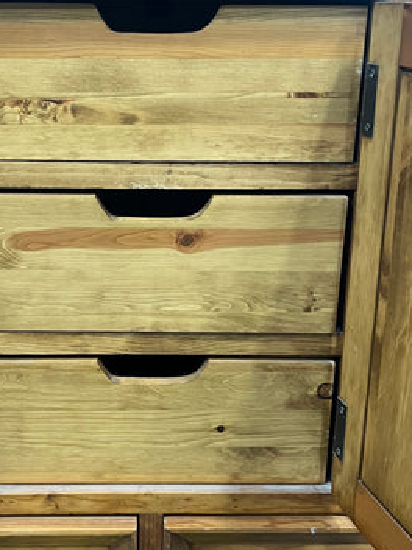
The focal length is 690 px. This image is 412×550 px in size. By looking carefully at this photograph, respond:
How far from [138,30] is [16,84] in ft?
0.82

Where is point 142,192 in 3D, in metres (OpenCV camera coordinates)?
(-0.08, -0.10, 0.83)

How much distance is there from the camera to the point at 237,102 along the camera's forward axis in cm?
63

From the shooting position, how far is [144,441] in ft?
2.34

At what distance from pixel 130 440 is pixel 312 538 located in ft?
0.72

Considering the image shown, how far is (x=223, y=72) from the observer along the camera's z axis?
0.62 m

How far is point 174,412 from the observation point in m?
0.71

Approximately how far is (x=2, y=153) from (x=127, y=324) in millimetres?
203

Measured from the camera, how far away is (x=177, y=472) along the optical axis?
73 centimetres

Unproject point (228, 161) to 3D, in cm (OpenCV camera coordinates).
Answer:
(2, -11, 64)

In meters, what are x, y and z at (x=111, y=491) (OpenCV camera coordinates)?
(-0.10, 0.22, 0.72)

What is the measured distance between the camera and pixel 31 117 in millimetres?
611

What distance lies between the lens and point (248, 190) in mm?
660

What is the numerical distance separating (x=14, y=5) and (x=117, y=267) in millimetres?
255

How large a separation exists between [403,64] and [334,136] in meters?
0.09

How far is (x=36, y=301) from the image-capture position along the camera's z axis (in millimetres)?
658

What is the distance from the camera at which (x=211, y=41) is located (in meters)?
0.61
